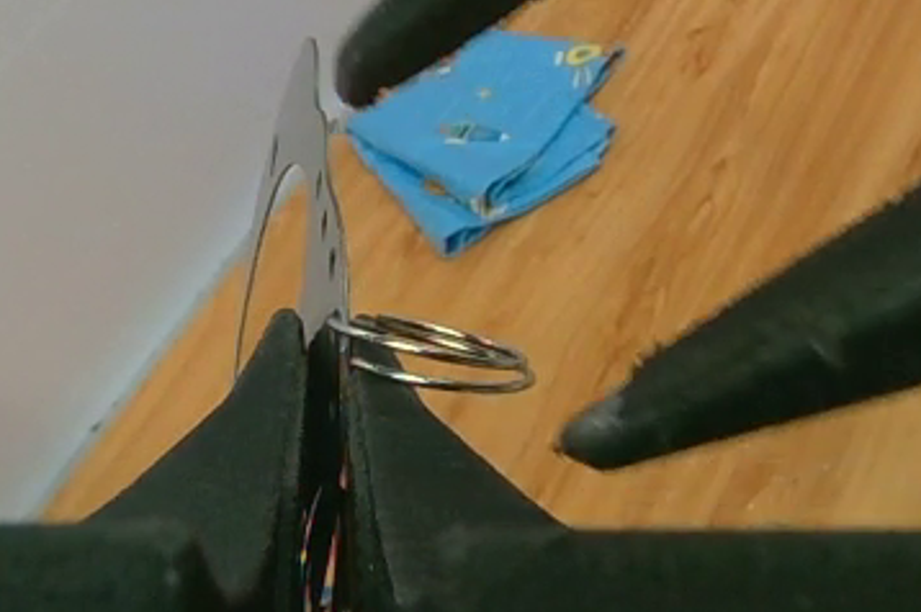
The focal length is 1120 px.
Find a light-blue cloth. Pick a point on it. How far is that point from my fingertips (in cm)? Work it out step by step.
Where the fingertips would meet: pixel (330, 324), depth: about 14.9 cm
Light-blue cloth: pixel (487, 135), depth: about 80.1 cm
Forward = object depth - fingertip depth = 80.1 - 14.9 = 65.2 cm
Right of the fingertips: about 11.0 cm
Down from the fingertips: about -5.5 cm
Straight-line distance = sqrt(forward^2 + right^2 + down^2) = sqrt(65.2^2 + 11.0^2 + (-5.5)^2) = 66.3 cm
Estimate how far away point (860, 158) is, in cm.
65.1
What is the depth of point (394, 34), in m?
0.077
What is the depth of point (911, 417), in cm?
52.7
